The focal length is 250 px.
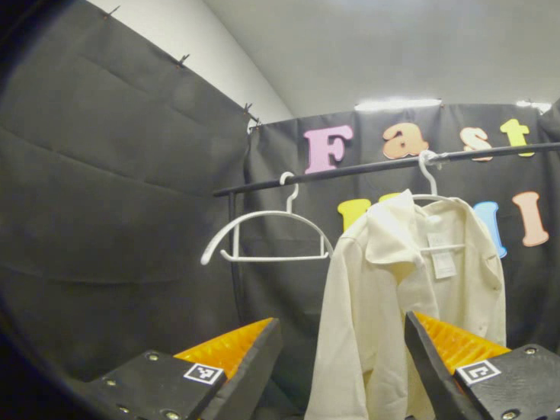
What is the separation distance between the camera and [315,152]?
51.90 inches

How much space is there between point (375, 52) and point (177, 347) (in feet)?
8.513

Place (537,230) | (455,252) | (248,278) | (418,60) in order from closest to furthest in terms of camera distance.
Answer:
(455,252) < (537,230) < (248,278) < (418,60)

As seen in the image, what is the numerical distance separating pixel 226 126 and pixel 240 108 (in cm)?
24.7

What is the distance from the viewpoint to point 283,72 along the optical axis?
198.7 cm

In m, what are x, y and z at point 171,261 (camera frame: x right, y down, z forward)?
(-0.443, 0.231, 0.887)

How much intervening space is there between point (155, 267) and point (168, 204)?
286mm

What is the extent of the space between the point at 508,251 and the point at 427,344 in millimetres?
1026

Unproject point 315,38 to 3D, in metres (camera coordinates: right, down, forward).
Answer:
(0.189, -1.599, 1.539)

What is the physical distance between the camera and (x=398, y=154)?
1.088 metres

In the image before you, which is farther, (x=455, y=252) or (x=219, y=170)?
(x=219, y=170)

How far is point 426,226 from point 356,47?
2.026m

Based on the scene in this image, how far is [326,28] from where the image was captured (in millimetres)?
1416

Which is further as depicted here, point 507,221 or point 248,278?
point 248,278

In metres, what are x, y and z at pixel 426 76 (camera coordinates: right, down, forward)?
(1.309, -1.458, 1.677)

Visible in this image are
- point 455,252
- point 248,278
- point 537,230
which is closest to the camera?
point 455,252

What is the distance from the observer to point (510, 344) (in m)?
0.512

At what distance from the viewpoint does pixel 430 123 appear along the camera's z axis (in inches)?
40.75

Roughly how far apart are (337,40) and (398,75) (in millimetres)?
730

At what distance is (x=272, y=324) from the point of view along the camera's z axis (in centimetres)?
14.5

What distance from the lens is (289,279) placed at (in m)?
1.048

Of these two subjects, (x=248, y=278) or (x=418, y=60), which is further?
(x=418, y=60)

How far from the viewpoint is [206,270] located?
102.1cm
